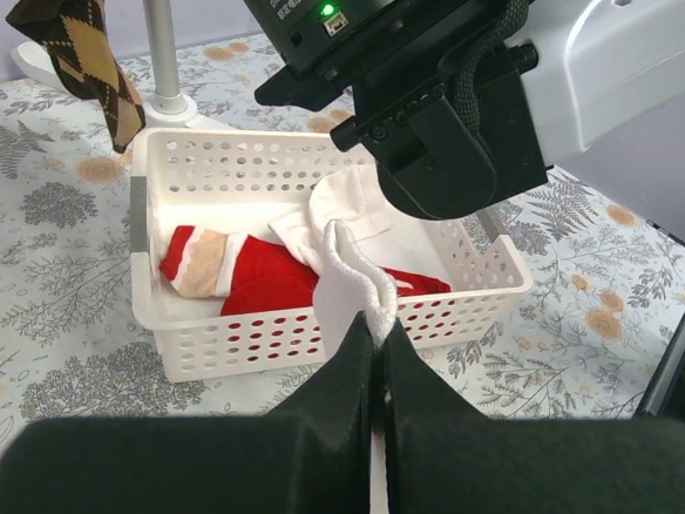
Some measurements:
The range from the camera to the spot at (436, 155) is 18.0 centimetres.
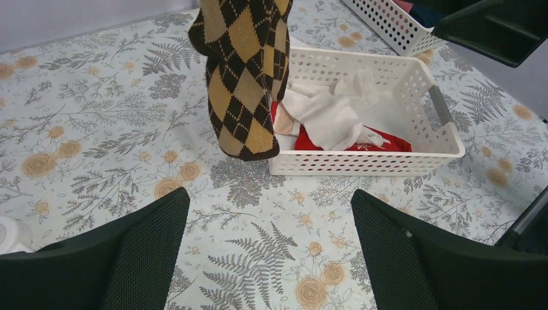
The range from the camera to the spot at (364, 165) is 41.6 centimetres.
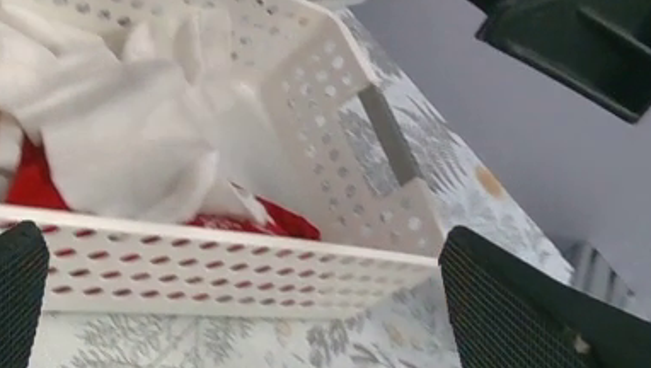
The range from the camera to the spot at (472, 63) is 83.5 centimetres.
